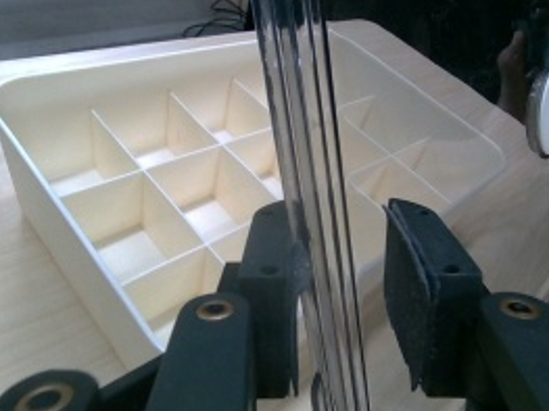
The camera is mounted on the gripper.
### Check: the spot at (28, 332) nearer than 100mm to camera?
Nope.

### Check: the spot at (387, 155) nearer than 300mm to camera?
Yep.

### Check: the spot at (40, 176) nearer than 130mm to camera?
Nope.

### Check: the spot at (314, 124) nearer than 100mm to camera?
Yep.

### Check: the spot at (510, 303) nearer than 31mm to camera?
Nope.

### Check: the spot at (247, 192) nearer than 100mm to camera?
Nope.

